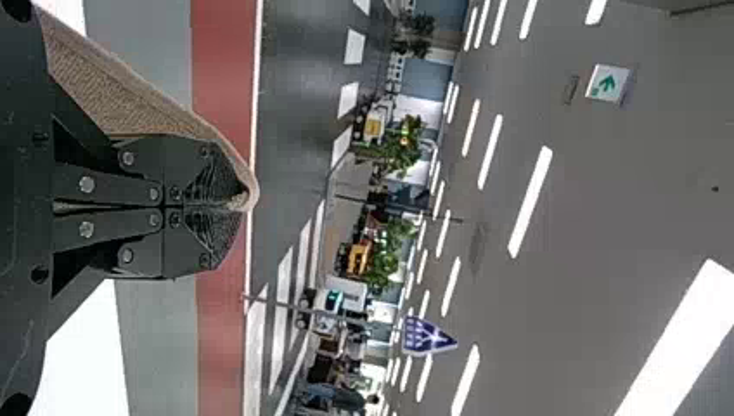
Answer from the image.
What's the z-distance of pixel (625, 175) from the camera? ~2.48 meters.
Give the depth of pixel (326, 198) relative to the camera. ~7.03 meters.
Depth of pixel (603, 371) from the viewer? ~2.34 meters.
How much distance separates the camera from pixel (662, 193)? ~2.12 meters.
pixel (232, 359) further from lens than pixel (646, 115) Yes.
